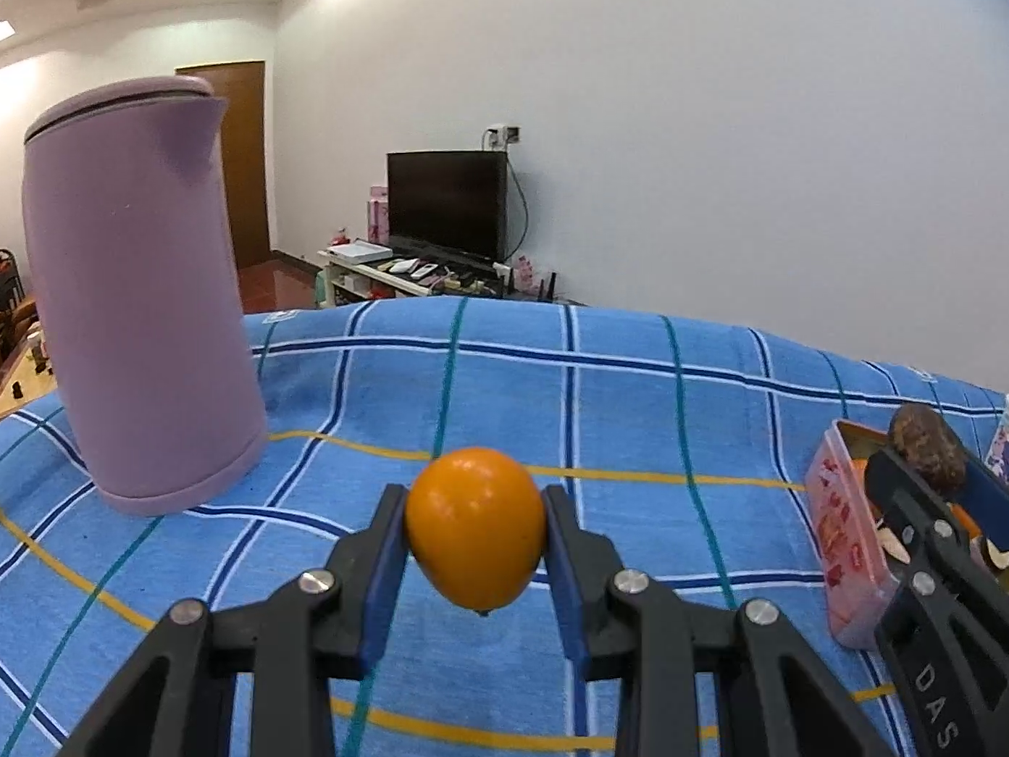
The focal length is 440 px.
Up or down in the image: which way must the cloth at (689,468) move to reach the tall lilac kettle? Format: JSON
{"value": "up"}
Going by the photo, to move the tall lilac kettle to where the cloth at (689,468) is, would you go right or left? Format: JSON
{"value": "right"}
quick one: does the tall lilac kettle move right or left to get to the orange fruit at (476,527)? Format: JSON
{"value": "right"}
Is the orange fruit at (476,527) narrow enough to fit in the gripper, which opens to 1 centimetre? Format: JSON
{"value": false}
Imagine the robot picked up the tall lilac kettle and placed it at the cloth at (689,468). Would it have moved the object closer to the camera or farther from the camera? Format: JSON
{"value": "farther"}
